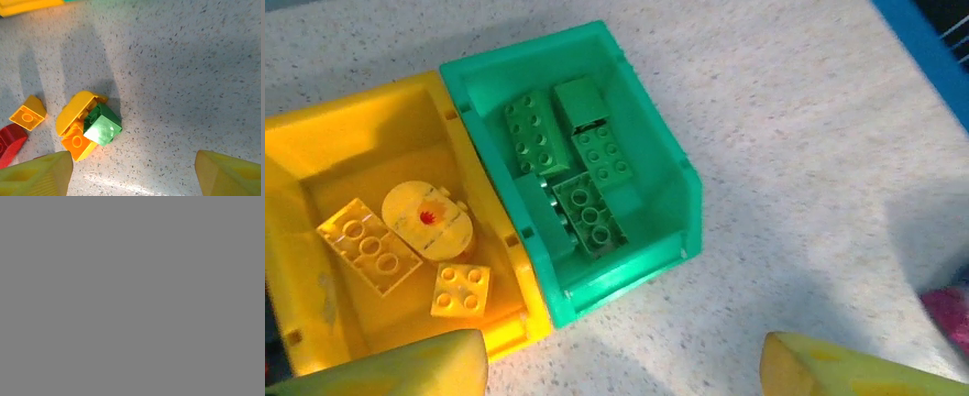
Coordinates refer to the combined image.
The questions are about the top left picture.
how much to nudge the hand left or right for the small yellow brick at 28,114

Left 0.140 m

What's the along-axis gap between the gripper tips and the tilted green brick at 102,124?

0.069 m

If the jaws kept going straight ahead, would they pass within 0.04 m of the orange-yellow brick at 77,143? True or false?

False

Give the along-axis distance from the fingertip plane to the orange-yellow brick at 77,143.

0.071 m

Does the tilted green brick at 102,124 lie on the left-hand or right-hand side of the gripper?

Left

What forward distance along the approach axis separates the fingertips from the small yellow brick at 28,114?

0.112 m

